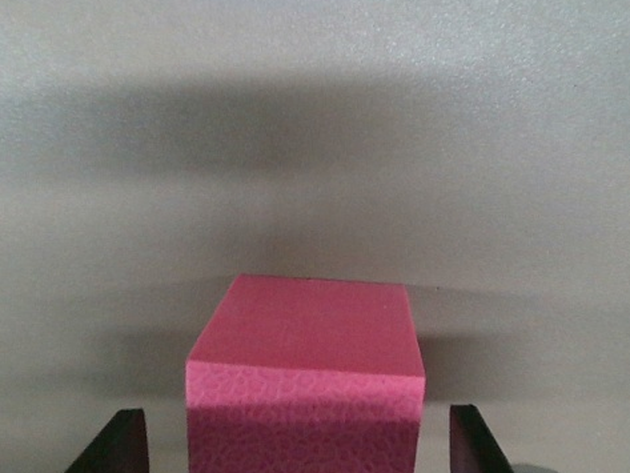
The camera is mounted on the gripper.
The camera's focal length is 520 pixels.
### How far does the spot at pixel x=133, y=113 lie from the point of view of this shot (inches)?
Around 6.7in.

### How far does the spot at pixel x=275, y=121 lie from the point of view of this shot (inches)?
Around 6.6in.

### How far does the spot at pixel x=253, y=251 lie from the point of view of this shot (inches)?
Around 7.1in.

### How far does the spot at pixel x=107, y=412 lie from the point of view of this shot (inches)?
Around 8.0in.

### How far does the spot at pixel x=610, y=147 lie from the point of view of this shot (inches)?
Around 6.3in.

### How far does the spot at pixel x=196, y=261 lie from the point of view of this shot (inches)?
Around 7.2in.

